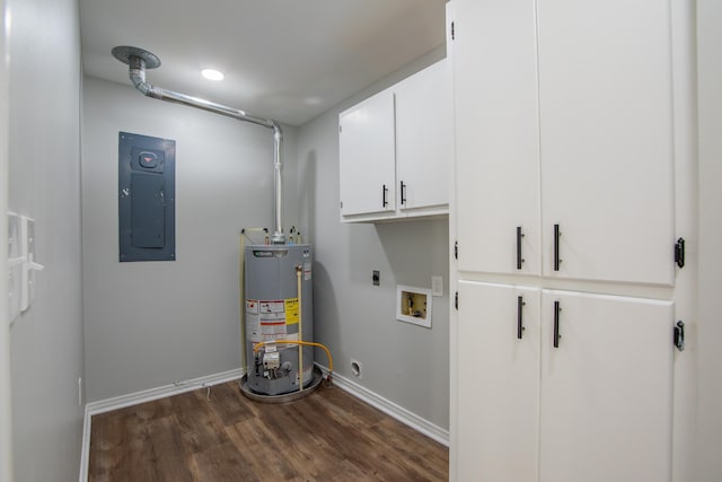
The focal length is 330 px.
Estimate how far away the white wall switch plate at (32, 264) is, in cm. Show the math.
Opposite edges: (27, 216), (27, 310)
True size: about 16.1 cm
Size in the image = 310 - 216 = 94 px
Depth = focal length * true size / size in the image = 330 * 16.1 / 94 = 56.5 cm
